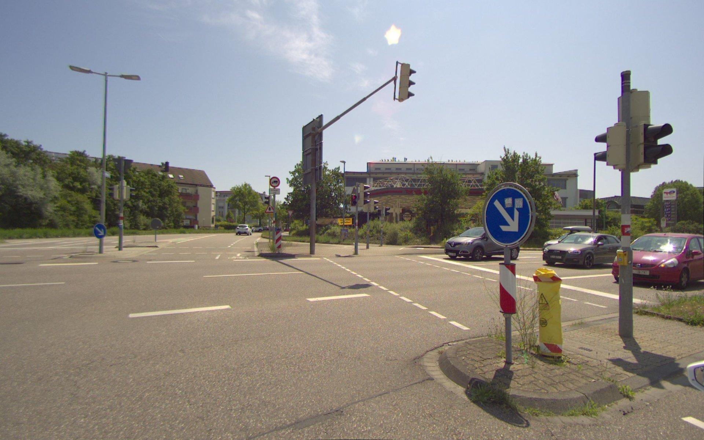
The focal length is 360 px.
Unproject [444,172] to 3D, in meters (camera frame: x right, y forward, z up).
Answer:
(8.81, 35.46, 4.74)

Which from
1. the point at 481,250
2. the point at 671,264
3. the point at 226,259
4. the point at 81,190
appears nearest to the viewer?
the point at 671,264

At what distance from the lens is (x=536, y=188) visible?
117 feet

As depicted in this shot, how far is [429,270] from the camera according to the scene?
11.7 meters

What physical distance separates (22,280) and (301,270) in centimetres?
637

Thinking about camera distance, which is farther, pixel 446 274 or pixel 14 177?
pixel 14 177

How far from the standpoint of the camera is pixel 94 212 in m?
46.4

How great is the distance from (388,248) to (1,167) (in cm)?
3677

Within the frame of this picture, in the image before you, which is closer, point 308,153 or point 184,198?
point 308,153

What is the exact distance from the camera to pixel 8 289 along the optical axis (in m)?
6.83

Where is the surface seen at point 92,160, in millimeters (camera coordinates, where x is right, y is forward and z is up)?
(-39363, 54204, 9029)

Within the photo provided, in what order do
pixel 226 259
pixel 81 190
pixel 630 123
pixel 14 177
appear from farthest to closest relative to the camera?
pixel 81 190 > pixel 14 177 > pixel 226 259 > pixel 630 123

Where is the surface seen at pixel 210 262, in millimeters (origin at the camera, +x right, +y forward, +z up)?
(-4745, 11871, -1256)

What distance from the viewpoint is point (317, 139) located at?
17560 mm

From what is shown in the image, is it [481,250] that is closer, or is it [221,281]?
[221,281]

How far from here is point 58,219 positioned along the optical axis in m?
40.6

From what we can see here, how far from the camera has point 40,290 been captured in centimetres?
695

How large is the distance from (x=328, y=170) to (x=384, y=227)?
1111 centimetres

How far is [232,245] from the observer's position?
19.8m

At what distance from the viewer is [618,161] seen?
16.9 ft

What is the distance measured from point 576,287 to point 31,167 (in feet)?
166

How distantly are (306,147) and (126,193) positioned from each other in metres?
8.67

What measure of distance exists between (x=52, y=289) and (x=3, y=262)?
5298mm
